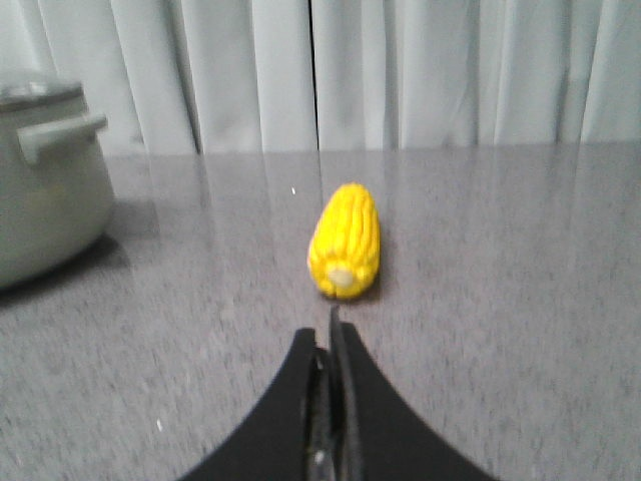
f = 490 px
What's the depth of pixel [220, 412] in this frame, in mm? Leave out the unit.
258
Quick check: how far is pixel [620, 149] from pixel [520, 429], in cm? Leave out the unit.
57.9
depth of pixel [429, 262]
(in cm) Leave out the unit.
40.1
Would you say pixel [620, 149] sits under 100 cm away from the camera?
yes
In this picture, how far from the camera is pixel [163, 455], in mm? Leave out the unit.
235
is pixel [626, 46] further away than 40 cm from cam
yes
